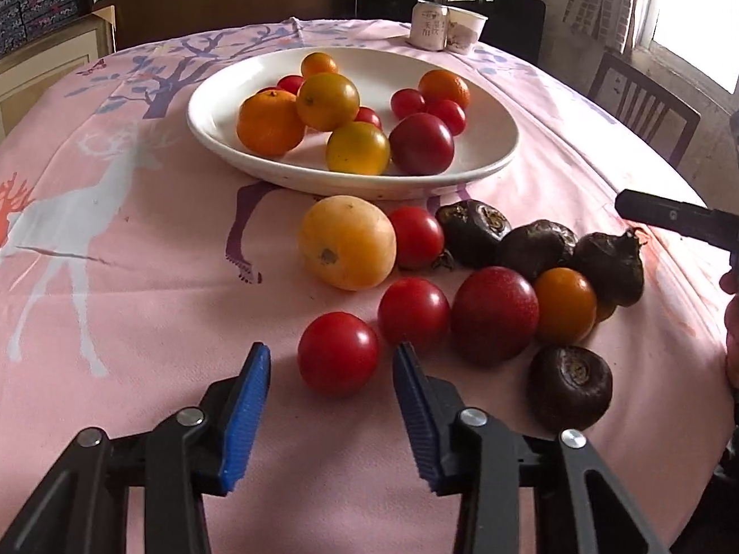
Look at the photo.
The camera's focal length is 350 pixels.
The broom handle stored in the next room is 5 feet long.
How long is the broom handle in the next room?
5 feet

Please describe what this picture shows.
A black gripper with blue-lined fingers reaches toward a small round red fruit on a pink tablecloth, with other round fruits and dark items nearby and a white dish of fruit behind them.

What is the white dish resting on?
A table with a pink patterned tablecloth

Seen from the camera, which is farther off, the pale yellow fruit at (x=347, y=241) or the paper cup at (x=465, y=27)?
paper cup

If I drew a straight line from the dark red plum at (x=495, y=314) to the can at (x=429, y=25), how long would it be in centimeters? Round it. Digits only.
56

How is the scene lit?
Daylight comes in from a bright, overexposed window at the upper right, while the rest of the room is dimmer.

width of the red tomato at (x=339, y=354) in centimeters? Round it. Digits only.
3

